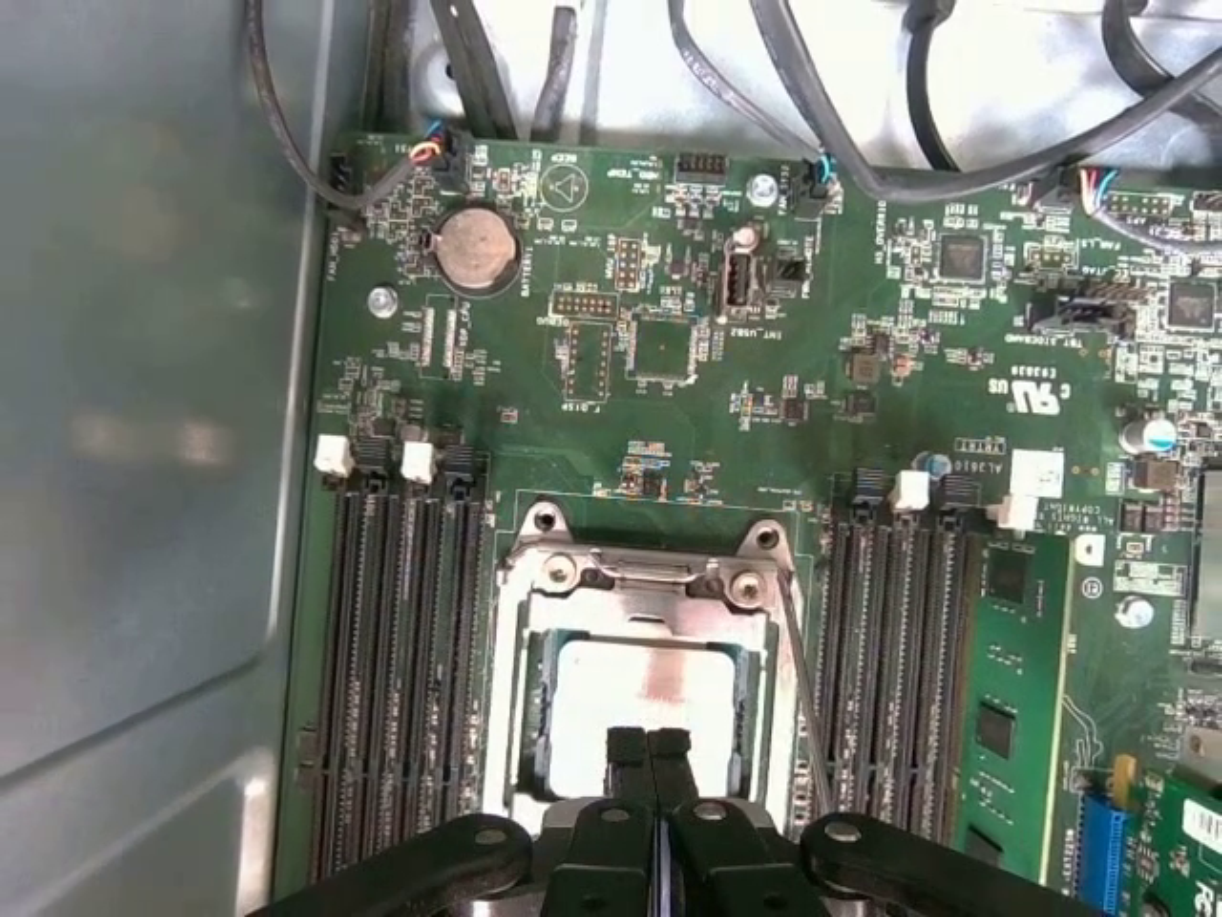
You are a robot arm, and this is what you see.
<question>How far from the camera would you say the round silver battery located at x=476, y=249 is in mm?</question>
<answer>About 188 millimetres</answer>
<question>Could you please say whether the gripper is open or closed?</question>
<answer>The gripper looks closed, or very nearly so, with its two fingertips together.</answer>
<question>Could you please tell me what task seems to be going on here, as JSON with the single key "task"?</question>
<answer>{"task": "working on a computer motherboard, with the gripper positioned over the processor"}</answer>
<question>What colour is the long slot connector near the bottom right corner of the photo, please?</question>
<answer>The slot connector is blue.</answer>
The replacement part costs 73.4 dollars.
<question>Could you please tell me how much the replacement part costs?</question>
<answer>The replacement part costs 73.4 dollars.</answer>
